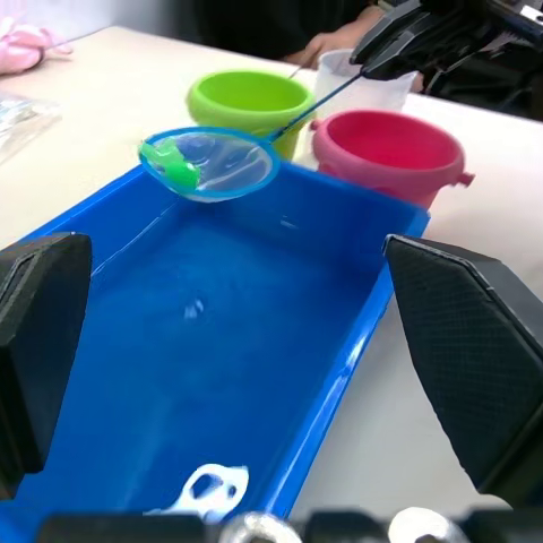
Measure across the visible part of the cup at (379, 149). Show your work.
Actual span ≈ 12.1 cm
Endpoints: (313, 127), (470, 180)
Span in the image = √((470 - 313)² + (180 - 127)²) = 166 px
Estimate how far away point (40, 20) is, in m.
0.680
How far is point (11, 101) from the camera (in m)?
0.529
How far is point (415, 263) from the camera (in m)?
0.087
